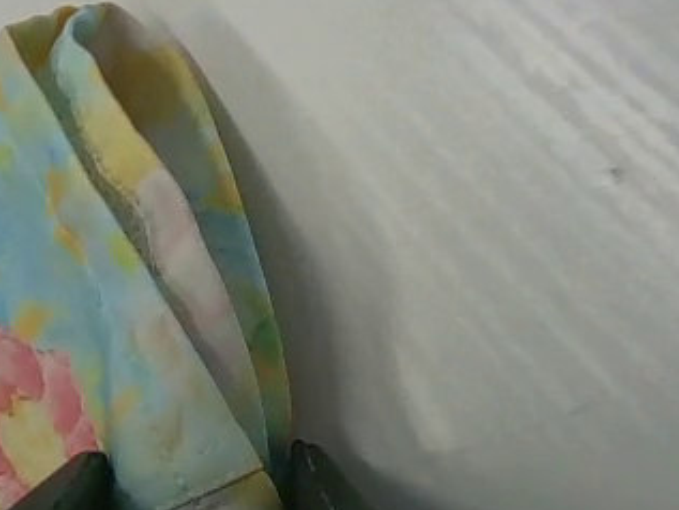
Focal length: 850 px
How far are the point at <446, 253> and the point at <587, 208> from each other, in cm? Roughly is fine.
Roughly 2 cm
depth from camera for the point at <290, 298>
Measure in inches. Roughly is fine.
Roughly 6 in
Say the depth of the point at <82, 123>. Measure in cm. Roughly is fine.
Roughly 14 cm
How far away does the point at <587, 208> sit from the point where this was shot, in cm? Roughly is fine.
Roughly 12 cm
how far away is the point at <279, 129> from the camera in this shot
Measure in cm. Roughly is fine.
Roughly 15 cm
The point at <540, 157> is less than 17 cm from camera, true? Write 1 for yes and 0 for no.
1
